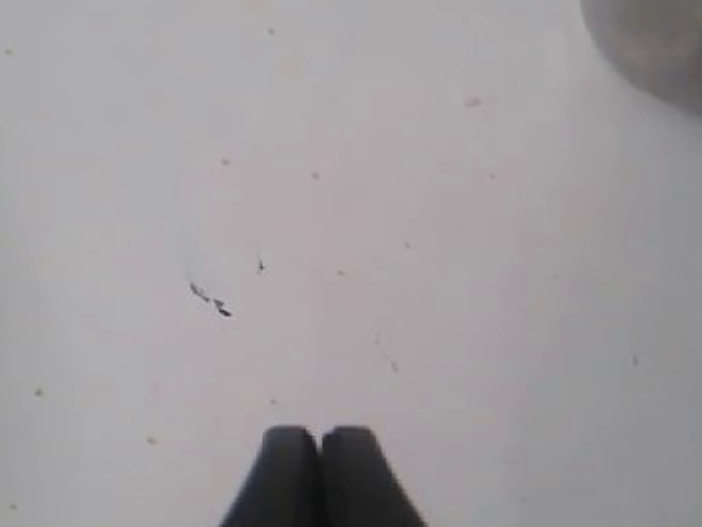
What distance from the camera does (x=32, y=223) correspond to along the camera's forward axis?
270 millimetres

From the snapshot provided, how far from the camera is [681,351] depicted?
26.4 cm

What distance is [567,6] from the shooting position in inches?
11.47

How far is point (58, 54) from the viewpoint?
28.5 cm

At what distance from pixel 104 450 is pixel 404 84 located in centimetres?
13.2

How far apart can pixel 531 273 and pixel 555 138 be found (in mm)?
41

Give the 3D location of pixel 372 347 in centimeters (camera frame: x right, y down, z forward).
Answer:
(0.6, 2.2, 26.3)

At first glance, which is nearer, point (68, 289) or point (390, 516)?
point (390, 516)

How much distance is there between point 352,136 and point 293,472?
0.612ft

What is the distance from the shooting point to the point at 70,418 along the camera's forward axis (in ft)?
0.839

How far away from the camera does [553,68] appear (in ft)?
0.938

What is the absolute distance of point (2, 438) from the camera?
0.833 feet

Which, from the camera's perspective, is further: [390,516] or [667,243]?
[667,243]

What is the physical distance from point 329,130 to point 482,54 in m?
0.050

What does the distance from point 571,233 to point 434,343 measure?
49mm

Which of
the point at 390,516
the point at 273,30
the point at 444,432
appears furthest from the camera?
the point at 273,30

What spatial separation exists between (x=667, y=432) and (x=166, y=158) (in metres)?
0.154

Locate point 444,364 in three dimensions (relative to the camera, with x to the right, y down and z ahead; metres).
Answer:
(0.025, 0.027, 0.262)

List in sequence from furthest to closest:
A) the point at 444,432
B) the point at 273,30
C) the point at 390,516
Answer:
the point at 273,30
the point at 444,432
the point at 390,516

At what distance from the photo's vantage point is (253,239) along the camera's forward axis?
10.64 inches

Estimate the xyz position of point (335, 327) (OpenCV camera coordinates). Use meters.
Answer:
(-0.004, 0.017, 0.264)

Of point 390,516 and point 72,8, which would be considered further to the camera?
point 72,8

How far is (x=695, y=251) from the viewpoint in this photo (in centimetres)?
27.1
